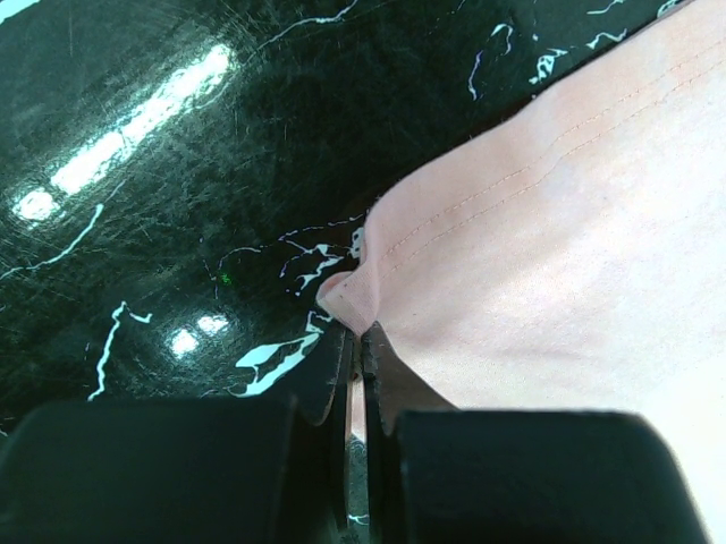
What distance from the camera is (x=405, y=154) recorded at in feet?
0.46

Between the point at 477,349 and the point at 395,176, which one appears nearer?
the point at 395,176

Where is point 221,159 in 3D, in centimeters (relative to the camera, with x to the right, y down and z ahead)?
(-4.2, -3.5, 13.1)

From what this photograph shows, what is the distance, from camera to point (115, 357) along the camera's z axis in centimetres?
14.6

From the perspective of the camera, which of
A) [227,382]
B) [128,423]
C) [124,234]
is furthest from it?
[227,382]

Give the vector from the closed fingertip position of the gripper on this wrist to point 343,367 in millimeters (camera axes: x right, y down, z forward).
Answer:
(-3, 3, -42)

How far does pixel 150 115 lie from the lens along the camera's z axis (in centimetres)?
12.4

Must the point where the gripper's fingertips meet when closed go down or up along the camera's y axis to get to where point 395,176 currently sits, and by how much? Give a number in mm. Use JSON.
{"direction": "up", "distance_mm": 51}

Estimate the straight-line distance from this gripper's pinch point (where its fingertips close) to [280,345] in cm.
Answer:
2.8

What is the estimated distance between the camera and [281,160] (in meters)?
0.13

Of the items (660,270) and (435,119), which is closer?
(435,119)

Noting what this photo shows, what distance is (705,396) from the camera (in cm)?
20.0

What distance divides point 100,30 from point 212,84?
3.0 centimetres

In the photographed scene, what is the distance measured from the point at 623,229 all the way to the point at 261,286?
13.2 centimetres

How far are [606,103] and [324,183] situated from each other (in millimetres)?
97

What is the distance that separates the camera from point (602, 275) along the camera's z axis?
0.17 meters

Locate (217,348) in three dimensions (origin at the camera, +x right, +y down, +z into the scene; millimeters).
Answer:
(-50, 25, 151)

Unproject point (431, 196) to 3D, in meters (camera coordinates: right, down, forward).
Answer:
(0.022, -0.026, 0.145)

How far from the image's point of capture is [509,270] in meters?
0.16

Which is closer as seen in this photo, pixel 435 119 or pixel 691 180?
pixel 435 119

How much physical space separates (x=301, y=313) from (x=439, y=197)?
0.06m

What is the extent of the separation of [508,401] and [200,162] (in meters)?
0.14

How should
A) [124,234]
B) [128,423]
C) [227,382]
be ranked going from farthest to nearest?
[227,382] → [124,234] → [128,423]

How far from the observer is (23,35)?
0.11 m

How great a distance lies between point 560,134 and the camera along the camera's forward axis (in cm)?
14.6

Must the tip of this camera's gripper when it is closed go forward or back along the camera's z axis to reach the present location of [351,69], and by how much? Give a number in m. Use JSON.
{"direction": "back", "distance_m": 0.020}
